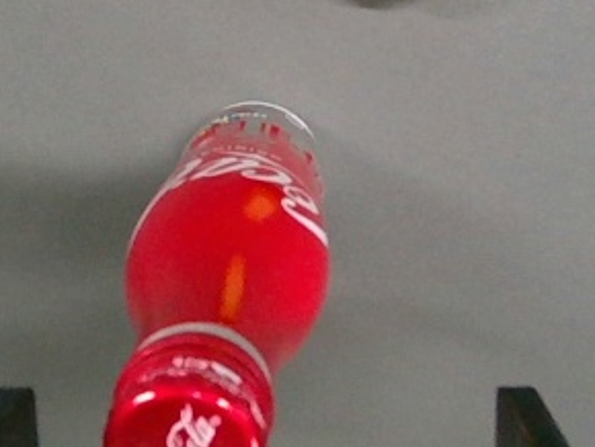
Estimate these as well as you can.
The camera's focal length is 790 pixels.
Distance of point (x=438, y=115) from the lens, in millimeters? Roughly is fine.
Answer:
approximately 301 millimeters
I'd like the distance from the camera to point (x=159, y=44). Give it in millimeters. Roughly is fine.
Answer:
approximately 291 millimeters
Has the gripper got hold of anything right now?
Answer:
No, its dark fingers are apart and don't appear to be holding anything.
whether the cap near (x=183, y=439) is farther from the viewer than point (x=66, y=435)
Answer:
no
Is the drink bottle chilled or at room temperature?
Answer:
I can't tell its temperature from a photo.
Estimate the real-world distance between the cap near (x=183, y=439) and point (x=193, y=87). Give it in millimeters. Roughly is fine.
Answer:
approximately 189 millimeters
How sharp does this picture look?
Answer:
Slightly soft and grainy
